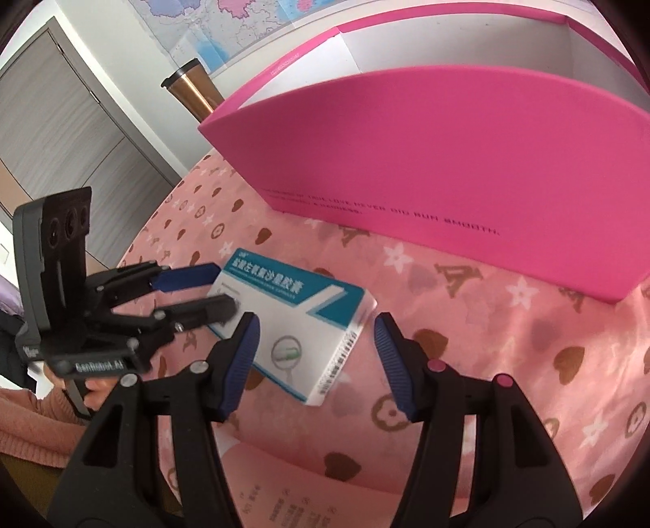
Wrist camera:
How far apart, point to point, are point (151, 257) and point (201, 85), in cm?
Just about 32.2 centimetres.
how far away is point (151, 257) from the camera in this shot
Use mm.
Somewhere near 315 millimetres.
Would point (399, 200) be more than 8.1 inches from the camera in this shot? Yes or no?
no
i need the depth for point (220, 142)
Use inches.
Somewhere near 6.4 inches.
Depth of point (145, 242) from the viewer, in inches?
I'd estimate 14.3 inches.
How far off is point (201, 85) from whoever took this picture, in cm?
That's 35.1 centimetres.
